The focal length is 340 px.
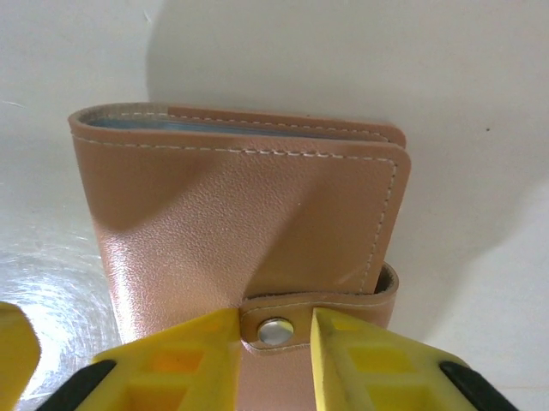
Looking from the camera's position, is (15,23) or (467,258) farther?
(467,258)

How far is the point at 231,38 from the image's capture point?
0.248 feet

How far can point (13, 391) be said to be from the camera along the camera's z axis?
2.86 inches

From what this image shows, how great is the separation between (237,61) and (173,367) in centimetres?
7.0

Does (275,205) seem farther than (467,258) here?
No

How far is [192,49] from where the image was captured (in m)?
0.08

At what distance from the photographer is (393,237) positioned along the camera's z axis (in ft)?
0.32

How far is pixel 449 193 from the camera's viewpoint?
0.09m

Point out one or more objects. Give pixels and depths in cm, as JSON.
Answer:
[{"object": "card holder", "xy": [249, 223], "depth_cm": 7.6}]

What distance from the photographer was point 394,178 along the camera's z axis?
0.07m

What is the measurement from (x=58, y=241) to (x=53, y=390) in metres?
0.09

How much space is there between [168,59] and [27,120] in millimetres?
44

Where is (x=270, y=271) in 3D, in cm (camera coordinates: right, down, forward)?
(-0.1, 1.6, 8.3)

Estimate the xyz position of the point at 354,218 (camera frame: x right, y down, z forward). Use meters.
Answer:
(0.018, 0.003, 0.076)

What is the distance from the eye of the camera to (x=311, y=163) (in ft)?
0.23

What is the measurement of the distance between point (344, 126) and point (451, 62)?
0.087ft

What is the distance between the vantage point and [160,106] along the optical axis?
0.267 ft
